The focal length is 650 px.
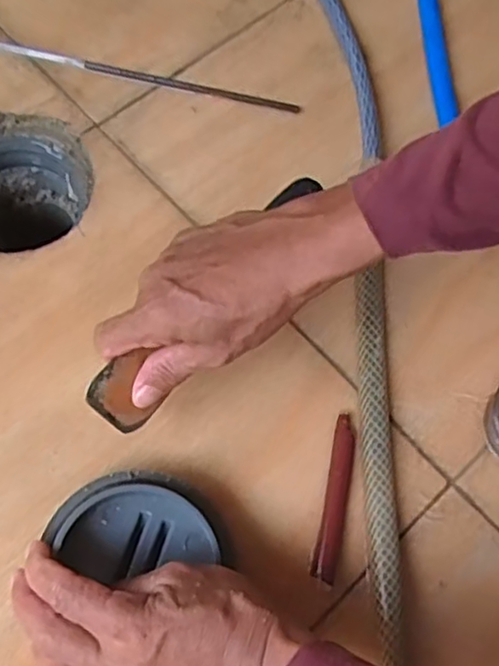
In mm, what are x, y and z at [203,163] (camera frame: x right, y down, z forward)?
(-38, -139, 537)

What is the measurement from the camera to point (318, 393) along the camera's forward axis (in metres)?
0.481

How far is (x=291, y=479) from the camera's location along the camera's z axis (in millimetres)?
456

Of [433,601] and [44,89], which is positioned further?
[44,89]

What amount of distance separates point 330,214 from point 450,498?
0.229 meters

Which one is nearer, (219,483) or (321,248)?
(321,248)

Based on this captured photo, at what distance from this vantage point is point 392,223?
33.8cm

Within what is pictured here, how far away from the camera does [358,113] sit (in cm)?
56.2

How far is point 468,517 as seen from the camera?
1.500 ft

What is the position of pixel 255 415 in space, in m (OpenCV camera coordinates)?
(0.004, 0.060, 0.472)

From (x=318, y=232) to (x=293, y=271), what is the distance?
24 millimetres

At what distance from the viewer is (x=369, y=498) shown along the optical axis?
1.450ft

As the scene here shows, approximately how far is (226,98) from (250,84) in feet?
0.088

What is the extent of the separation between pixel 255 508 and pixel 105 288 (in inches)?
7.71

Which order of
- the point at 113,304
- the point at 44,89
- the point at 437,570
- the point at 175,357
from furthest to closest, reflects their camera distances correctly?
the point at 44,89
the point at 113,304
the point at 437,570
the point at 175,357

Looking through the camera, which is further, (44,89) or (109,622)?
(44,89)

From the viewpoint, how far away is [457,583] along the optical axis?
439 mm

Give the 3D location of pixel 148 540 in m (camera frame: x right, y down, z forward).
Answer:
(-0.064, 0.132, 0.410)

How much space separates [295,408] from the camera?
0.477 m

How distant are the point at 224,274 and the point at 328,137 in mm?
253

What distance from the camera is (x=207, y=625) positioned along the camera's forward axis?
33.6 centimetres

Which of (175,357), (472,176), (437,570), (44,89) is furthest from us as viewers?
(44,89)
